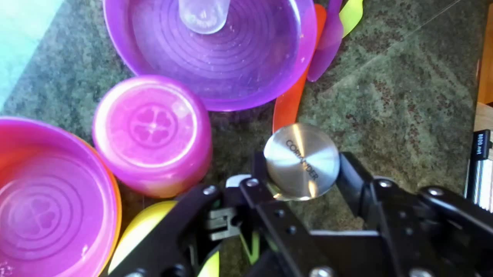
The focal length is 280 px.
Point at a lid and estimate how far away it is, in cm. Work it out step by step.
Position in the image: (300, 151)
Edge pixels: (291, 125), (315, 197)
Size in the image = √((315 - 291)² + (197 - 125)²) = 76 px
Actual size ≈ 4.3 cm
Distance from the camera = focal length × actual size / size in the image = 280 × 4.3 / 76 = 15.8 cm
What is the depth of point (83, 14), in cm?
24.2
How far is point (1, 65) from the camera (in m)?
0.221
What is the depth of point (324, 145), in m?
0.163
